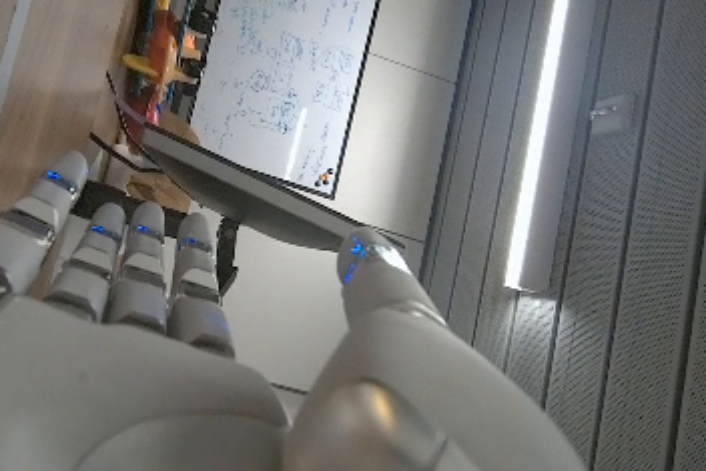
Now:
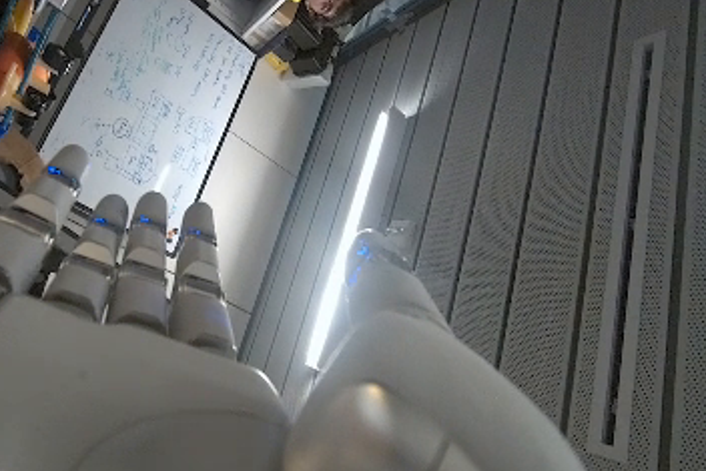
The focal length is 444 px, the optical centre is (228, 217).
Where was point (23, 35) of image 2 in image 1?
[167, 10]
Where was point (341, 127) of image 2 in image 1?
[505, 8]
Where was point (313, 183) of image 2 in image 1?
[478, 84]
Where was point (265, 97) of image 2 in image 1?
[404, 2]
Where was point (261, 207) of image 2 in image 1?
[418, 126]
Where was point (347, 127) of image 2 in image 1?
[514, 6]
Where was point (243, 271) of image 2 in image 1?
[409, 197]
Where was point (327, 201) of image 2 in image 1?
[501, 100]
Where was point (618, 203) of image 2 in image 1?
out of view
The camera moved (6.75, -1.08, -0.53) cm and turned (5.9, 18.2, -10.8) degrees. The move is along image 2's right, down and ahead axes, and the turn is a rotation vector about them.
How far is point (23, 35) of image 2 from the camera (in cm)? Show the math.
Match in image 1: (167, 10)
Lens distortion: small, but non-square pixels can throw off triangulation
Estimated depth: about 89.2 cm
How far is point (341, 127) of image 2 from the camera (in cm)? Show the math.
Match in image 1: (505, 8)
Lens distortion: small, but non-square pixels can throw off triangulation
Estimated depth: about 254.3 cm
